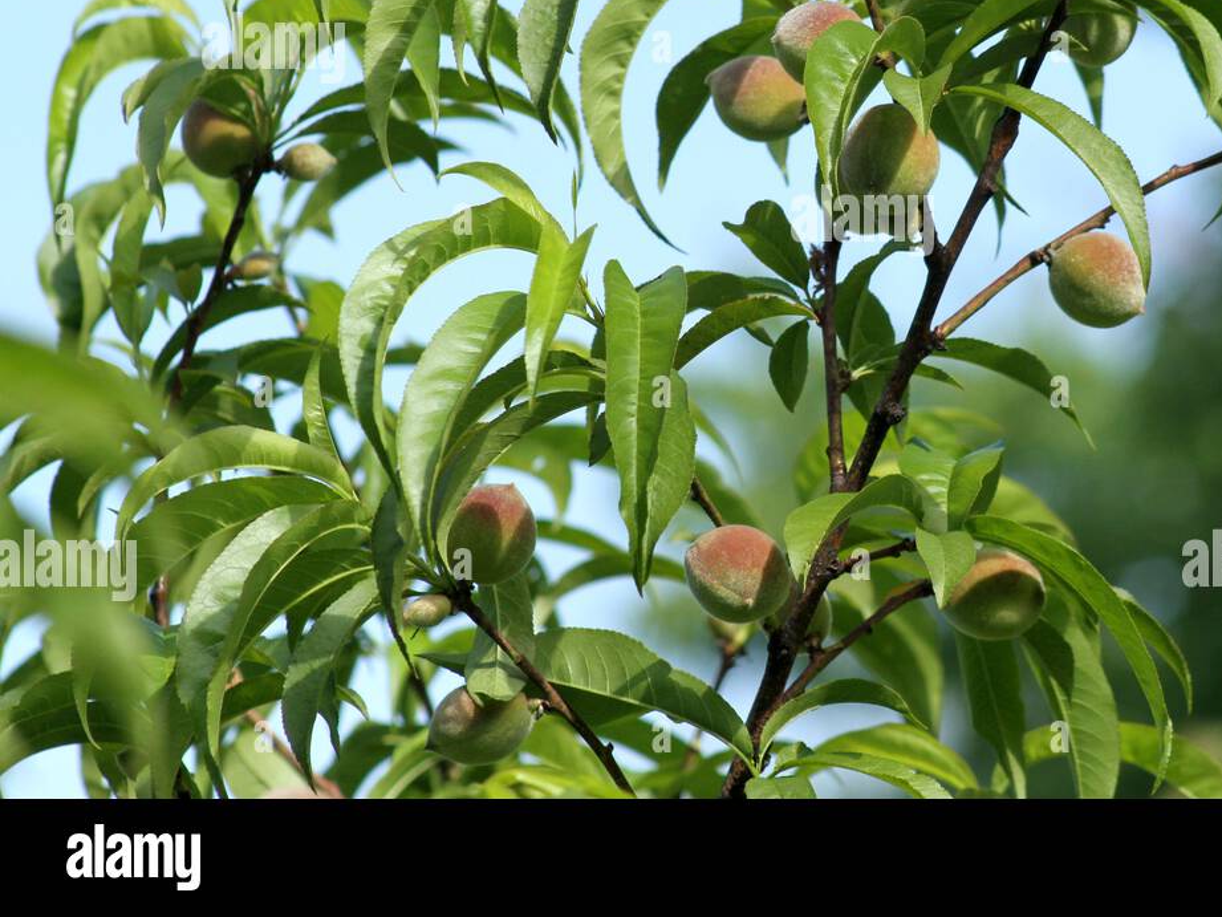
Input: Which object has the greater depth, the twig near <199, 327> or the brown branch near <936, 256>?
Output: twig
Input: For a 60 mm opening, is the unripe green peach near <1097, 279> narrow enough?
Output: yes
Input: Whats the length of the green leaf near <644, 400>
[millimetres] Leave out the unit.
Output: 97
Input: How far from the camera would you say the unripe green peach near <1097, 279> is? [millimetres] Leave out the unit.
Output: 929
